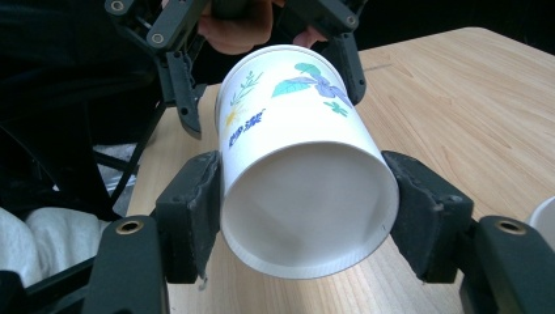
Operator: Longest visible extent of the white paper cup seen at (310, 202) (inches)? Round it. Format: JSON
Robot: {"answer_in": 3}
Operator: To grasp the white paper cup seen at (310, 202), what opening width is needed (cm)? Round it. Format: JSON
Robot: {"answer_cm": 4}
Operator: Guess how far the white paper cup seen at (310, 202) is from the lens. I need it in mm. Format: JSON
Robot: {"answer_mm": 81}
